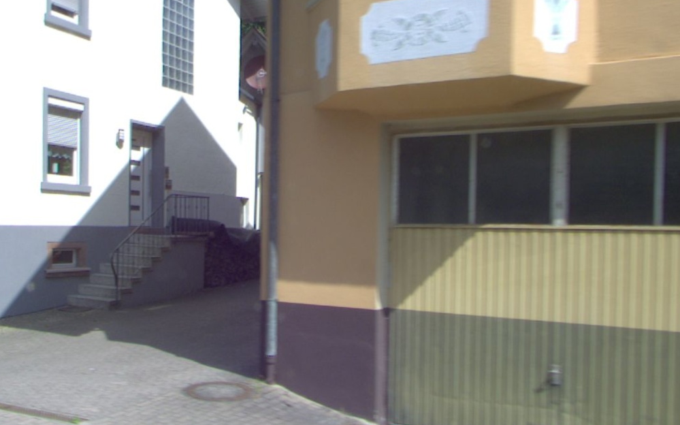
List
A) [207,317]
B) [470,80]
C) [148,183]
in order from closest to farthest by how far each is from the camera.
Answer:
[470,80] < [207,317] < [148,183]

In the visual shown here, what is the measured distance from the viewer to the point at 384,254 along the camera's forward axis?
6767 mm

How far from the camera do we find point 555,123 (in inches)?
248

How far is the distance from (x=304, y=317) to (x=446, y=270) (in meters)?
1.48

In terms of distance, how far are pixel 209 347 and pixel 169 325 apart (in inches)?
73.7

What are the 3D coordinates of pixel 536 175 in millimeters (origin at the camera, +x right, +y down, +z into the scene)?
(1732, -313, 6401)

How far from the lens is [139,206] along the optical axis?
14.4m

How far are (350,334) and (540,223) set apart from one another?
6.63 feet

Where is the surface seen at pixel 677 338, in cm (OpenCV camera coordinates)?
(272, 100, 592)

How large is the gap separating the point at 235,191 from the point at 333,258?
1119 centimetres

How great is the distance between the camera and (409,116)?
21.5ft

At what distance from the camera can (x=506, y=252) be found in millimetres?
6476

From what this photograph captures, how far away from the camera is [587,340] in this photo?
6.18 metres

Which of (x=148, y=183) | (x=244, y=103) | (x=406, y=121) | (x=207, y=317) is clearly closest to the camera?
(x=406, y=121)

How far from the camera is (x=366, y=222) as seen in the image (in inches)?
264

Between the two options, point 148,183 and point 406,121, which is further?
point 148,183

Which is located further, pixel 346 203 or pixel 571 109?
pixel 346 203

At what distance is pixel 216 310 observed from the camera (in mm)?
11785

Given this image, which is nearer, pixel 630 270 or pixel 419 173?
pixel 630 270

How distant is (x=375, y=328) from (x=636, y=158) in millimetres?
2662

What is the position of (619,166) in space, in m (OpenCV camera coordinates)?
(2.33, -0.36, 6.12)

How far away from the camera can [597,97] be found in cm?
594

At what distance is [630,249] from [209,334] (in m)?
5.85
